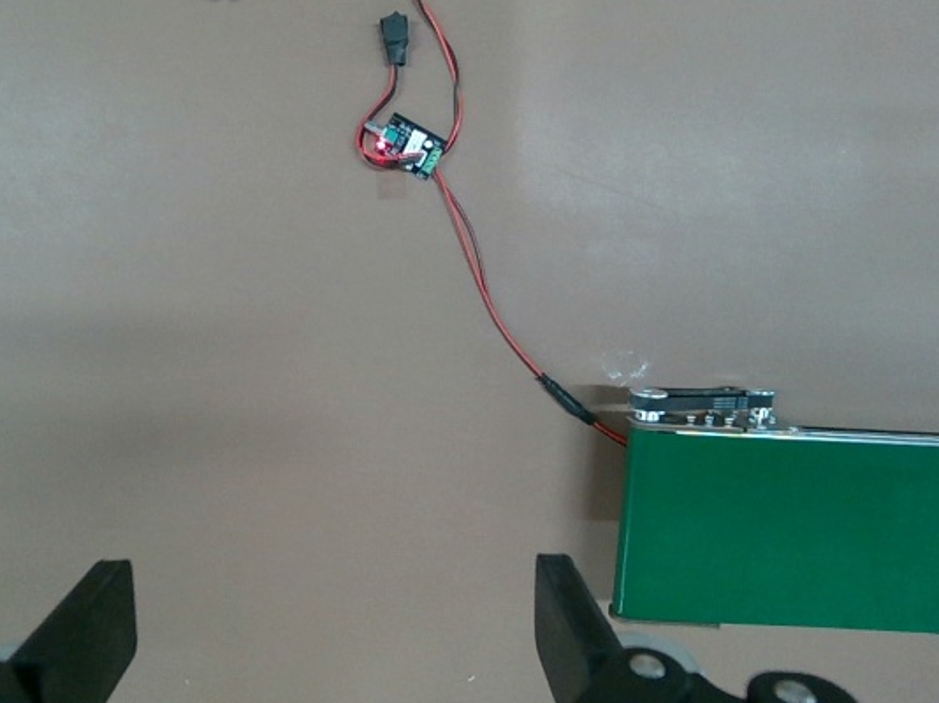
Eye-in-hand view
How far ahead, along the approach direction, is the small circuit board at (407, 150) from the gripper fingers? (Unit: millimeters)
I'd say 390 millimeters.
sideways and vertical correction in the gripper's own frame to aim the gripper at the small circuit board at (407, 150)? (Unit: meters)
Shift 0.030 meters to the right and 0.159 meters up.
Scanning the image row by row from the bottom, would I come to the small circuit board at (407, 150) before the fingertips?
No.
